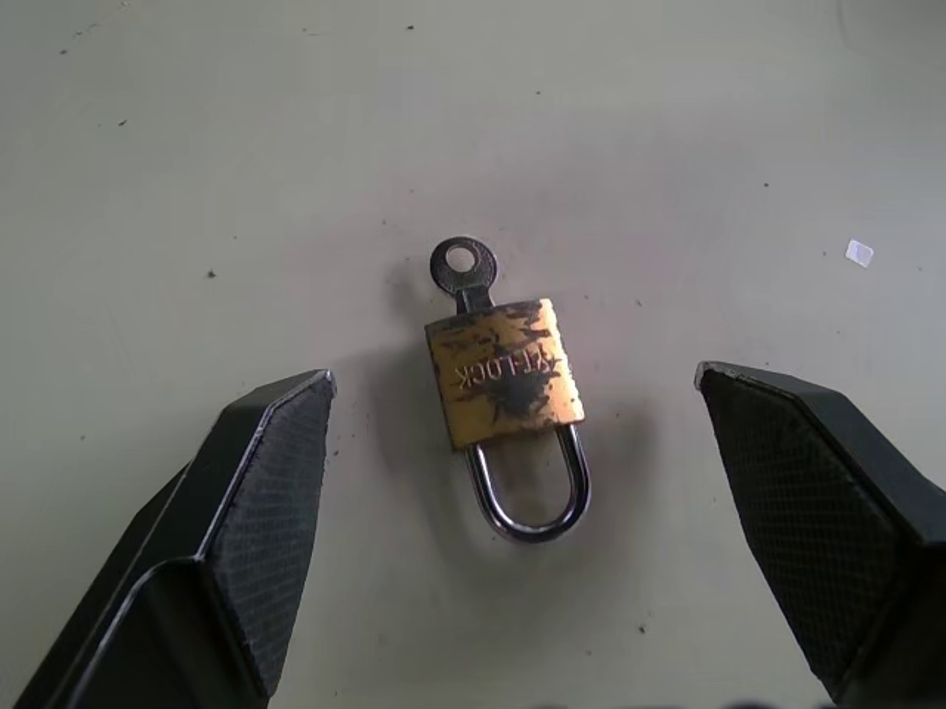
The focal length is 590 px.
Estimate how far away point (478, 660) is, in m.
0.096
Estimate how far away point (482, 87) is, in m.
0.132
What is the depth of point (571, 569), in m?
0.100
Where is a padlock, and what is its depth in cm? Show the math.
Pixel: (500, 362)
Opposite edges: (465, 237), (548, 540)
Apparent size = sqrt((548 - 465)^2 + (540 - 237)^2) = 314 px
True size: about 5.8 cm
Depth = focal length * true size / apparent size = 590 * 5.8 / 314 = 10.9 cm
